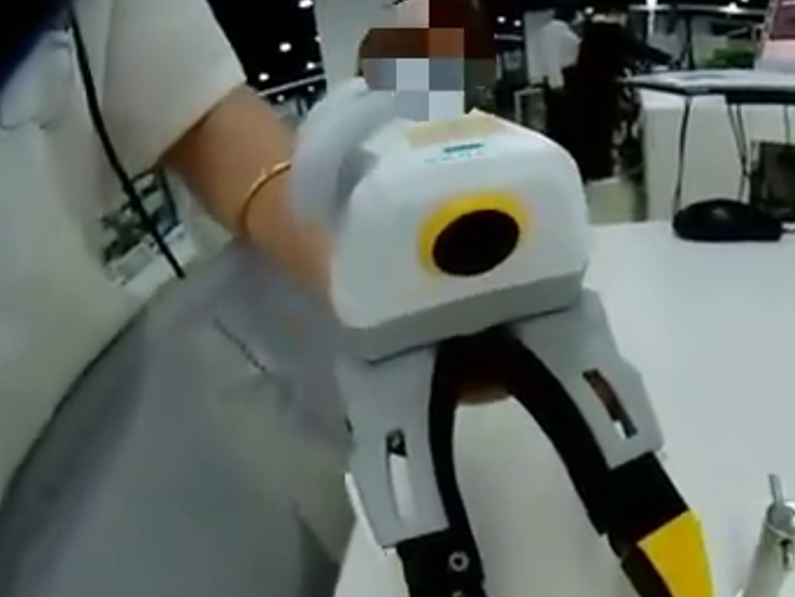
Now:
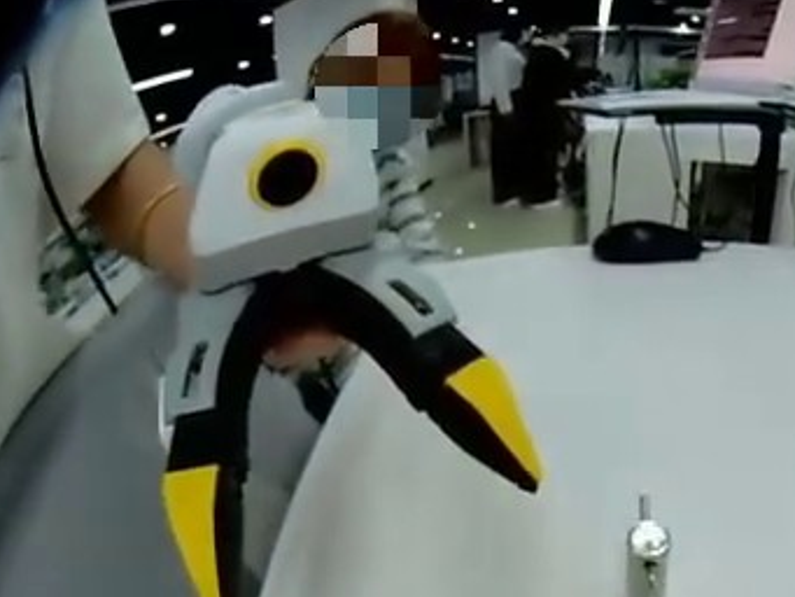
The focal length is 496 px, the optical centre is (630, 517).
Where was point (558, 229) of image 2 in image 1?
[619, 205]
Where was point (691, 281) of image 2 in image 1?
[778, 263]
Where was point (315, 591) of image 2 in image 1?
hidden
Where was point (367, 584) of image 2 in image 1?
hidden
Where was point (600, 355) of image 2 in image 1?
[695, 332]
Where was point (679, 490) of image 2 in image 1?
[792, 467]
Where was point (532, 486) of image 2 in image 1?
moved
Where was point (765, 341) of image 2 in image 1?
out of view
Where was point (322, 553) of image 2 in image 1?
hidden
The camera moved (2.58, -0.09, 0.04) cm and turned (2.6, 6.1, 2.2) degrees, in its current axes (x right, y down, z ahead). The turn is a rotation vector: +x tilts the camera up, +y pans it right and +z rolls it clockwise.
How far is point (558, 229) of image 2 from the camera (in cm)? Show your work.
Same point in image 1: (619, 205)
Lens distortion: too large to triangulate
Estimated depth ≈ 262.3 cm
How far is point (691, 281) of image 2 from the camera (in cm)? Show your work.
Same point in image 1: (778, 263)
Lens distortion: too large to triangulate
Estimated depth ≈ 41.3 cm
